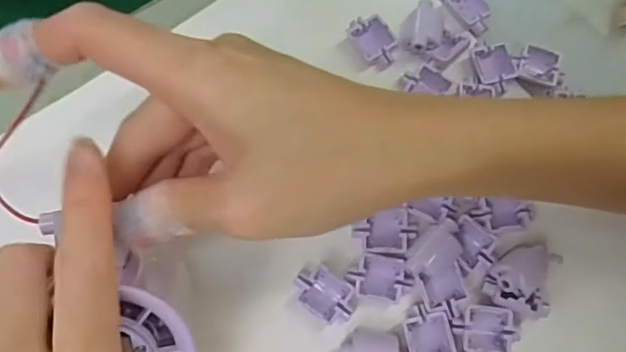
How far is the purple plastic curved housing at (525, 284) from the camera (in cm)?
23.7
